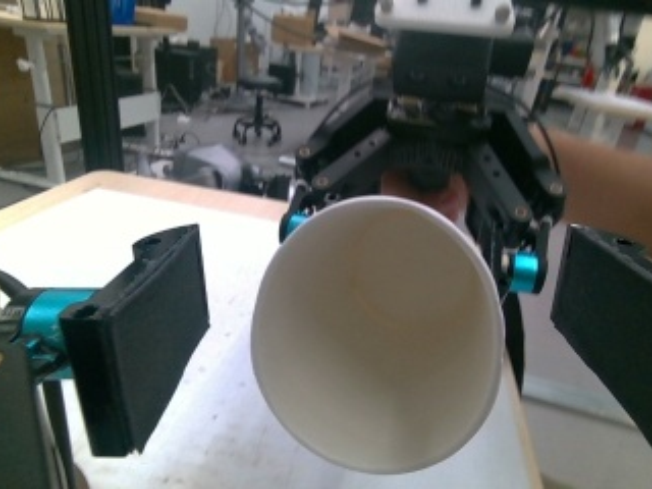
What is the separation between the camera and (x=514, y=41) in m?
0.18

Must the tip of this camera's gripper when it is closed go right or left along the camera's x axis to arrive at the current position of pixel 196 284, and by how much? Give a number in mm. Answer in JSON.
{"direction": "left", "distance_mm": 41}

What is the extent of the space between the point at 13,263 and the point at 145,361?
1.391ft

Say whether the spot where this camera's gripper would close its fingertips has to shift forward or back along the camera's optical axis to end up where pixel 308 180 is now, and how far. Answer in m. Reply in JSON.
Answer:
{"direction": "forward", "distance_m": 0.096}

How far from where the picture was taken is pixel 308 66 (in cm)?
404.5

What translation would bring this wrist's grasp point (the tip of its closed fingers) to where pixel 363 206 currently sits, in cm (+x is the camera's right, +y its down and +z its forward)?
(-0.3, -1.7, 0.3)

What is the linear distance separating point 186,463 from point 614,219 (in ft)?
1.09

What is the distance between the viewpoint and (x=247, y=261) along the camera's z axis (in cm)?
46.5

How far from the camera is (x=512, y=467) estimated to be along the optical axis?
0.895ft

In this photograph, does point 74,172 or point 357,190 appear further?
point 74,172

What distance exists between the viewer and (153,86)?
2687 mm

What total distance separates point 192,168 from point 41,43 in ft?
2.46

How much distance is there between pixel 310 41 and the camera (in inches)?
98.73

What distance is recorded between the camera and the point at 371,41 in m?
2.37

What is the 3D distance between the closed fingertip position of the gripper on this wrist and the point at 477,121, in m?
0.12

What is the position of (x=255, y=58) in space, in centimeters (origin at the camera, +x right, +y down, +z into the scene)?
(-61.2, -162.6, 386.7)

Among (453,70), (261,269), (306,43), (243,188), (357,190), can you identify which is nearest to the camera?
(453,70)

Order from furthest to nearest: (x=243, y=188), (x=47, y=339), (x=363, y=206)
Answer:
1. (x=243, y=188)
2. (x=363, y=206)
3. (x=47, y=339)

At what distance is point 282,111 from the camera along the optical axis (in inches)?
159.74

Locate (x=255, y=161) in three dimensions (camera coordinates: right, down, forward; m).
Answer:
(-0.444, -0.524, 2.824)

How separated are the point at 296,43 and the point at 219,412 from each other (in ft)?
8.50

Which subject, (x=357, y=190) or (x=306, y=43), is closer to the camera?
(x=357, y=190)

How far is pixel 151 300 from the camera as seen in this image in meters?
0.08

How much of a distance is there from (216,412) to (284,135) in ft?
10.88

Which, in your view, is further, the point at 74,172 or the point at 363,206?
the point at 74,172

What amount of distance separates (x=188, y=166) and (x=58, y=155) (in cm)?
59.3

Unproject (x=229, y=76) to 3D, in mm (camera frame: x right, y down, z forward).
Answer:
(-867, -1509, 3989)
